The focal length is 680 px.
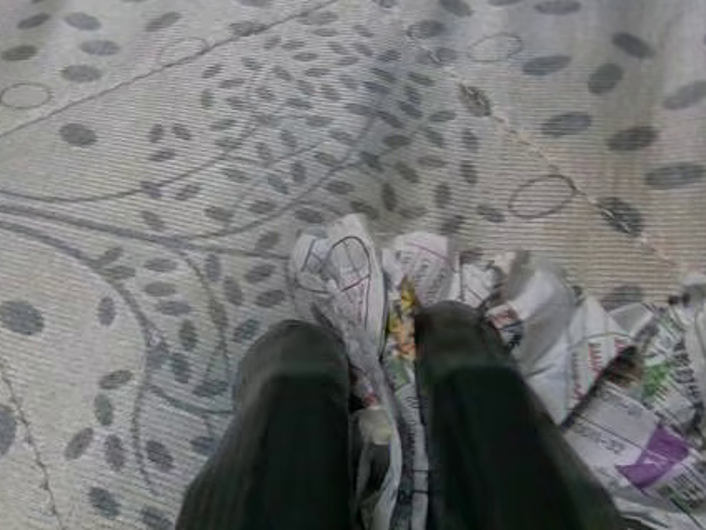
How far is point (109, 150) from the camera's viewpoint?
0.12 metres

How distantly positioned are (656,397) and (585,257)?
2.5cm

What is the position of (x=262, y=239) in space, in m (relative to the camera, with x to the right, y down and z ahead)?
(-0.015, -0.004, 0.115)

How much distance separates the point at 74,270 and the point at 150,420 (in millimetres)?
31

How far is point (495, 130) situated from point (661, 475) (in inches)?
2.71

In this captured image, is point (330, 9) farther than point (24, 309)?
Yes

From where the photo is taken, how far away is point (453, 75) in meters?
0.14

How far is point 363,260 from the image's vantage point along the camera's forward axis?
112 mm

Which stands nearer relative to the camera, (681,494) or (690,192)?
(681,494)

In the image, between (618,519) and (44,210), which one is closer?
(618,519)

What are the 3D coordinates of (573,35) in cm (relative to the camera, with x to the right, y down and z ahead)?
(4.5, -4.7, 14.4)

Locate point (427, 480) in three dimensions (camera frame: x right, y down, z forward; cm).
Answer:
(0.8, 2.5, 7.7)

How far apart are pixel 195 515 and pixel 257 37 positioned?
11.0cm

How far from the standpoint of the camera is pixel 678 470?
92mm

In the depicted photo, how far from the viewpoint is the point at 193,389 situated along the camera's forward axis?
3.86 inches

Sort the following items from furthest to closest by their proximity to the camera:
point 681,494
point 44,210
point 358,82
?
point 358,82, point 44,210, point 681,494

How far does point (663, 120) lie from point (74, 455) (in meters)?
0.12

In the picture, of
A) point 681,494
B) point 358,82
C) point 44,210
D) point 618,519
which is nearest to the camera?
point 618,519

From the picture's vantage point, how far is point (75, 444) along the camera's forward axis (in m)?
0.09

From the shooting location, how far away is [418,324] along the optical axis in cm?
9.8

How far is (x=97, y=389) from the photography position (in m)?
0.10

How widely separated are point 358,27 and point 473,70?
0.03 m

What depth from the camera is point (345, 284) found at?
0.358 feet
